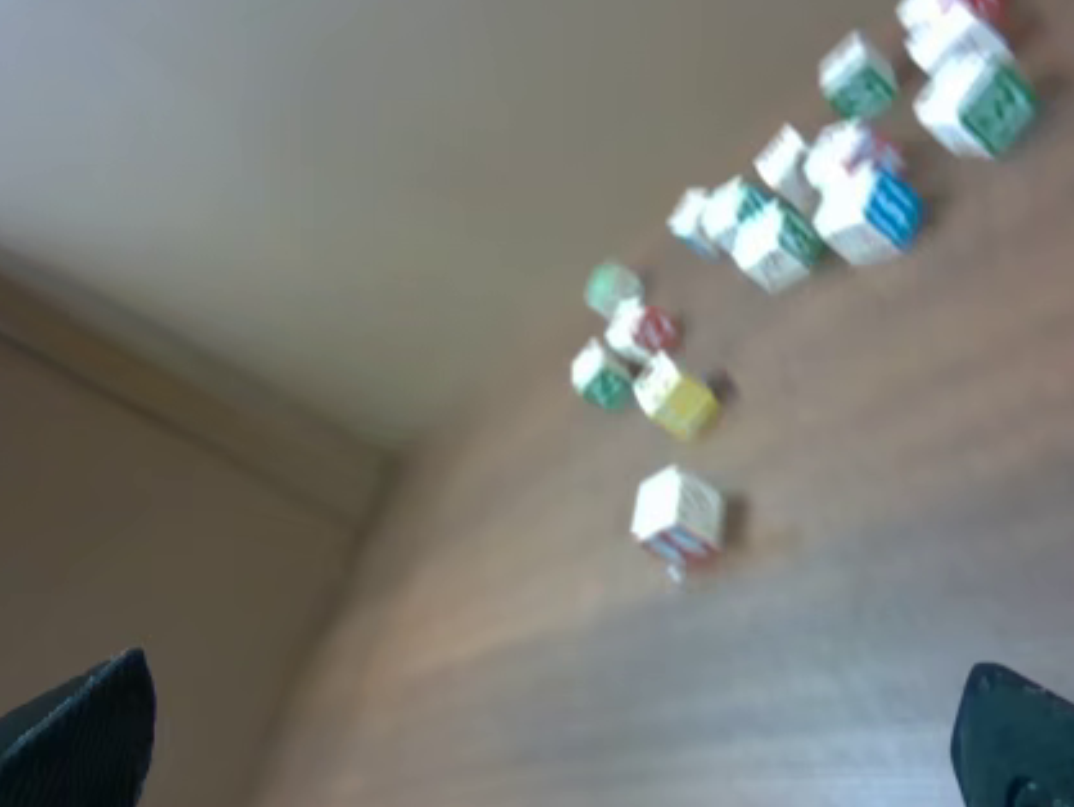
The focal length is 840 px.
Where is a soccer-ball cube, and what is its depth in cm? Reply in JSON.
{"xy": [679, 502], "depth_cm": 38.5}
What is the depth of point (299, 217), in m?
0.830
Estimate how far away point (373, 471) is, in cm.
112.1
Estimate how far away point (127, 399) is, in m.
1.000
